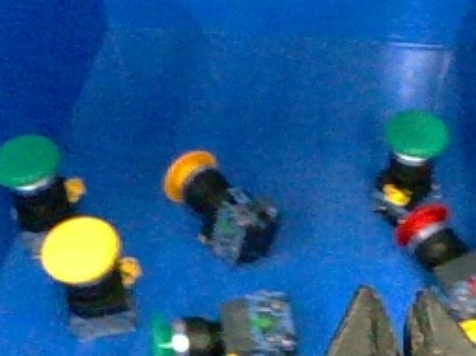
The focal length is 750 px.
Not the length, the width: how wide is the yellow cap located at column 81, row 252? Answer in centimeters. Answer: 4.0
What's the distance to the yellow cap located at column 81, row 252 from the camera position? Answer in centimeters. Answer: 39.3
